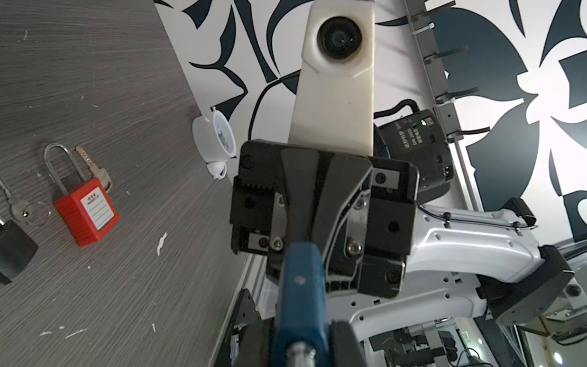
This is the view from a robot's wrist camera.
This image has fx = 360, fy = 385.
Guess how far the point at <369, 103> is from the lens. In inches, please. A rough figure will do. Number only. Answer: 7
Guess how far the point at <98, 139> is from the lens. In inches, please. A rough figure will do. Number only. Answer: 15
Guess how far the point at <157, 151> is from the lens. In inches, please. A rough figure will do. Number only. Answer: 19
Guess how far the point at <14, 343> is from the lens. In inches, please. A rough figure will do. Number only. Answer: 10
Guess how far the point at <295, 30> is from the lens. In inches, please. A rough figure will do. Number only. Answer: 26
